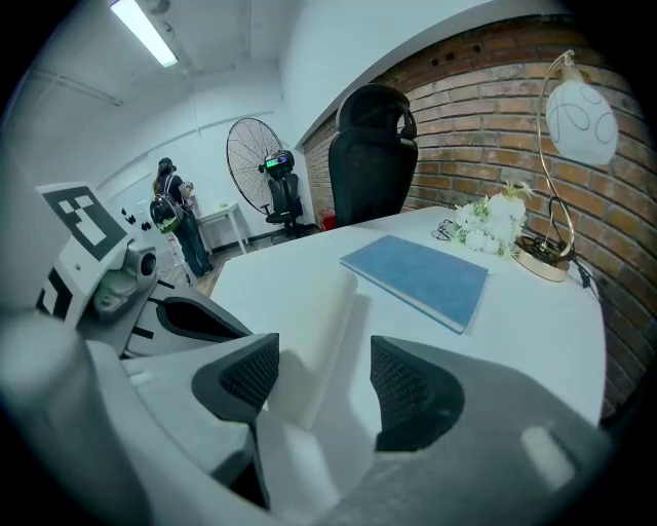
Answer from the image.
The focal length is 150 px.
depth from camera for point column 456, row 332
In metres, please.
About 0.131 metres.
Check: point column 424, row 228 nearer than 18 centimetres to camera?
No.
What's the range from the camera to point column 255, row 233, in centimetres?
About 273.0 centimetres.
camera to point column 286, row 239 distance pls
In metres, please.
About 2.546 metres.
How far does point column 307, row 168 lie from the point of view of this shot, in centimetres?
About 231.2 centimetres.
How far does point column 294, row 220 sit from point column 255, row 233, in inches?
About 68.6 inches.
